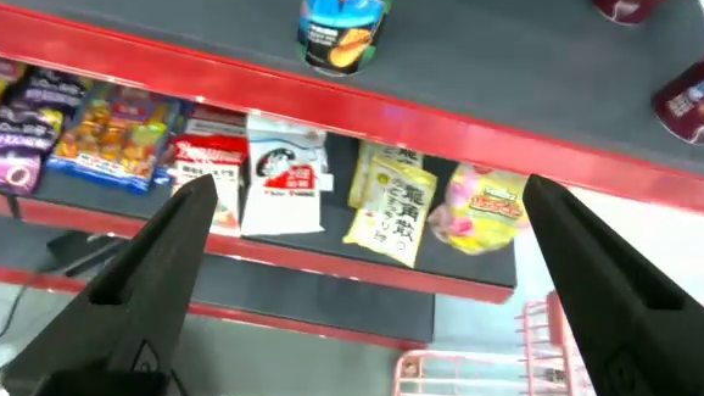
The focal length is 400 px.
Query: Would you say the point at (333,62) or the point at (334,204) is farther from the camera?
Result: the point at (334,204)
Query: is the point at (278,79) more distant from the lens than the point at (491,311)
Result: no
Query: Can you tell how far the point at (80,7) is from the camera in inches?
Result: 11.9 in
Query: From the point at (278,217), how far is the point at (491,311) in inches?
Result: 32.8 in
